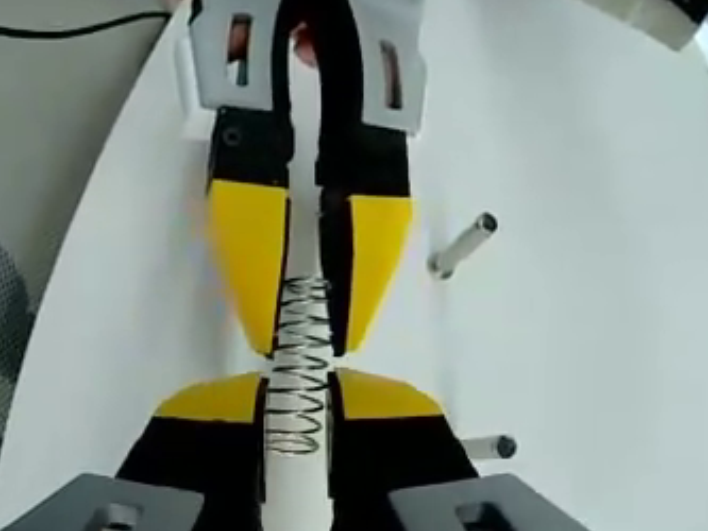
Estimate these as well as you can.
Input: In this picture, how far from the camera is the spot at [3, 164]? No need to be exact. Don't use digits.
Output: eighteen centimetres
Input: In this picture, how far from the camera is the spot at [366, 345]? No need to be exact. Don't use digits.
Output: twenty-four centimetres
Input: In this picture, how far from the camera is the spot at [166, 20]? No need to be exact. Don't use digits.
Output: thirty centimetres
Input: In this picture, how far from the camera is the spot at [453, 287]? No need to be exact. Don't use digits.
Output: twenty-seven centimetres
Input: In this picture, how far from the camera is the spot at [585, 410]? No need to be exact. Don't use digits.
Output: twenty-six centimetres
Input: In this picture, how far from the camera is the spot at [598, 455]? No need to be exact. Don't use digits.
Output: twenty-five centimetres
